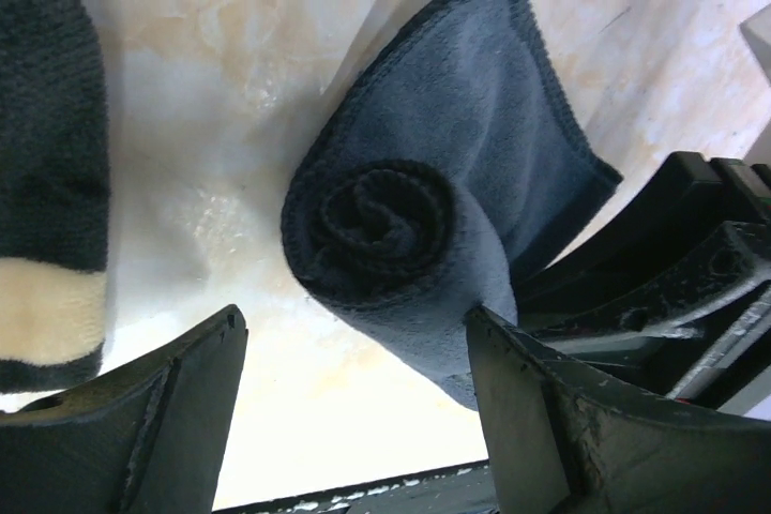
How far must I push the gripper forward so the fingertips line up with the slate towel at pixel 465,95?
around 6.6 centimeters
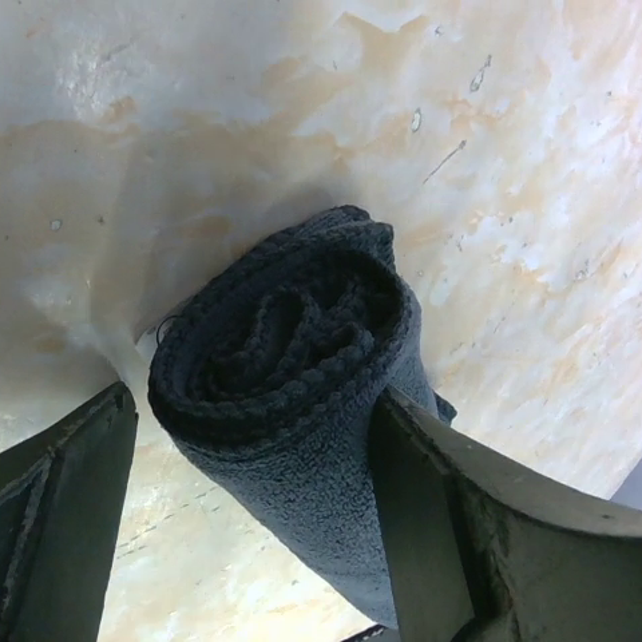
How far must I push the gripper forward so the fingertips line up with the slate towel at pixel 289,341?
around 0.6 centimeters
